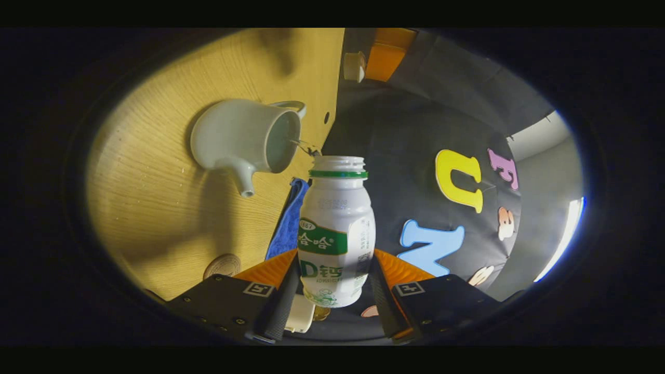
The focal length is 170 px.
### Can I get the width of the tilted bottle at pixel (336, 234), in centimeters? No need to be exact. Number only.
5

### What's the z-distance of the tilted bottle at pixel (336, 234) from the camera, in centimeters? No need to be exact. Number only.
10

